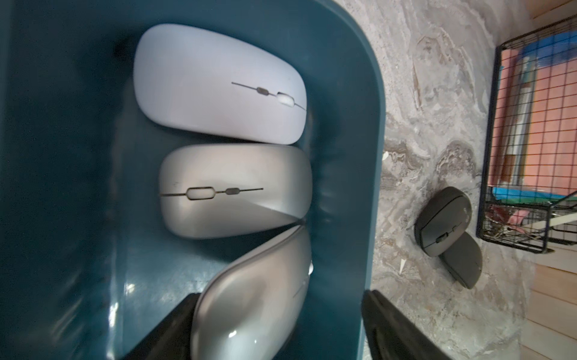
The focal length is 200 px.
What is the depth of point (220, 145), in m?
0.126
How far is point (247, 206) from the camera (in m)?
0.131
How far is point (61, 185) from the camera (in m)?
0.086
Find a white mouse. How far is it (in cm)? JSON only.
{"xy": [211, 85], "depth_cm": 11.8}
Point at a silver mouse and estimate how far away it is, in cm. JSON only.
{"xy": [235, 189], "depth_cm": 12.7}
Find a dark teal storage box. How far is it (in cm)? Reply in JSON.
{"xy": [99, 271], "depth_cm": 11.4}
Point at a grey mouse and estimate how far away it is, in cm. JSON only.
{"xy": [443, 220], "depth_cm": 24.5}
